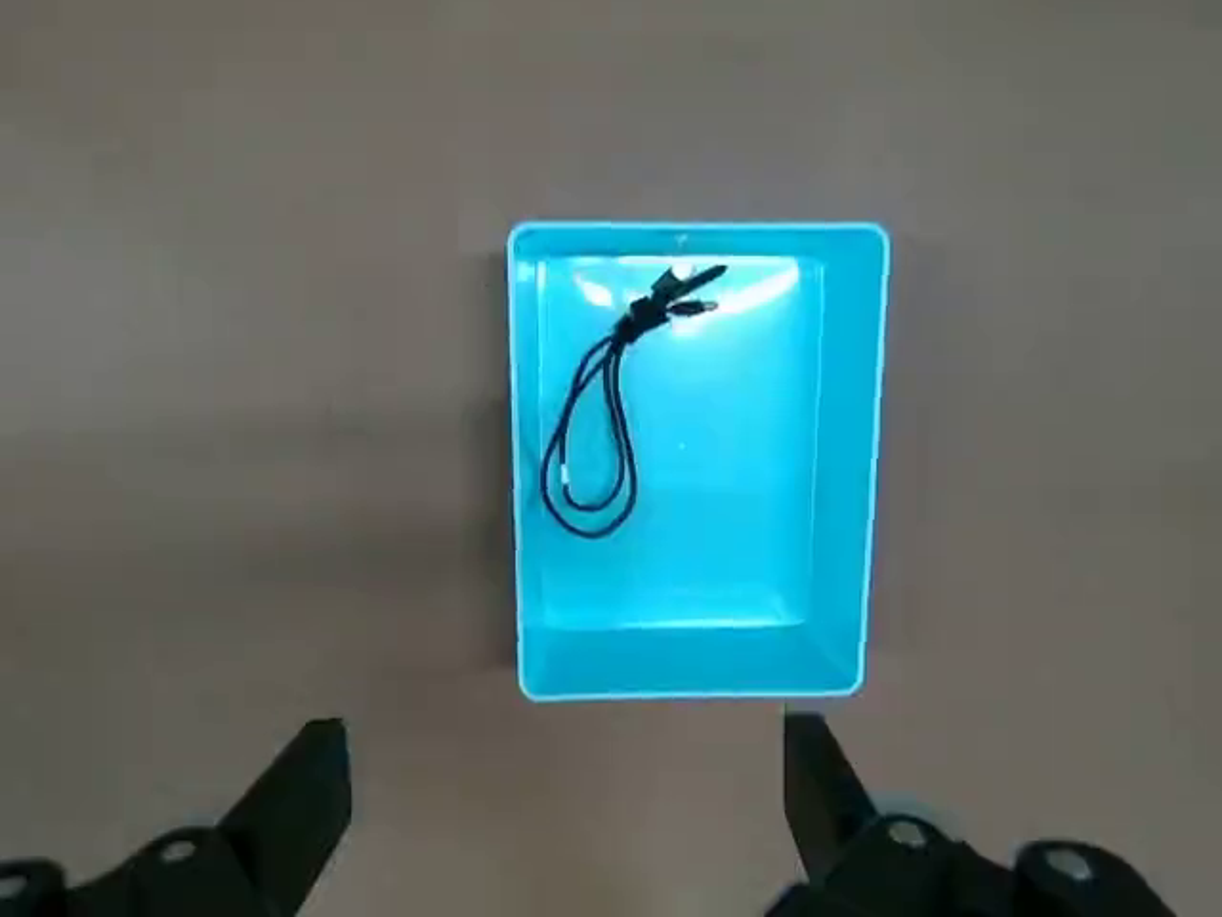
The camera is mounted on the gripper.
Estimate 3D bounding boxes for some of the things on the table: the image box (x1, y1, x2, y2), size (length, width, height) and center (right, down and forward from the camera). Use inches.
1. blue plastic tray: [508, 222, 890, 701], [12.7, 9.9, 3.5], [2.2, 0.0, 21.2] in

